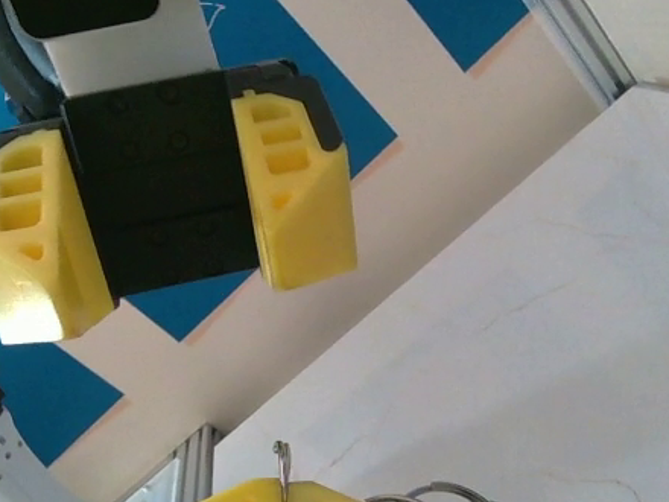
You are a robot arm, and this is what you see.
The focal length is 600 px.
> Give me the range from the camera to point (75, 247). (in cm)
14.7 centimetres
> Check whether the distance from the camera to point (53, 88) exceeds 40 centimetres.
No
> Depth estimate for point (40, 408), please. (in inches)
33.4 inches
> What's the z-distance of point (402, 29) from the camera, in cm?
74.0 centimetres
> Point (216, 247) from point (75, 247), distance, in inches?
2.5 inches
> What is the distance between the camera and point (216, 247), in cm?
20.4 centimetres
